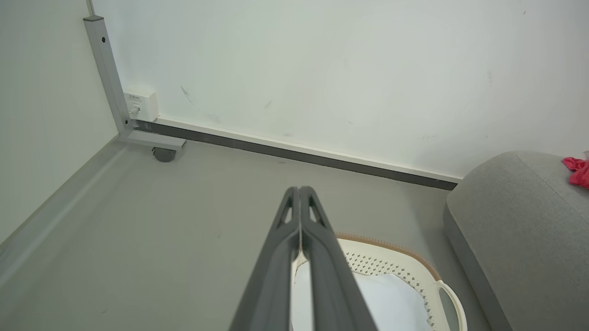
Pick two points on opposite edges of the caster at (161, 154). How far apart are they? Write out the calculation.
Actual size: about 6.4 cm
Endpoints: (153, 153), (174, 157)
Apparent size = sqrt((174 - 153)^2 + (157 - 153)^2) = 21 px
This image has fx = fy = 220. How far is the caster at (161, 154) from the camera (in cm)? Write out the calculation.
Distance from the camera = focal length * actual size / apparent size = 220 * 6.4 / 21 = 67.0 cm
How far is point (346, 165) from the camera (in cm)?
86.3
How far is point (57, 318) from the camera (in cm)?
37.8
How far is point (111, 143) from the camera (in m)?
0.681
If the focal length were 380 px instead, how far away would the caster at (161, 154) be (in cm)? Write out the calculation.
Distance from the camera = focal length * actual size / apparent size = 380 * 6.4 / 21 = 115.8 cm
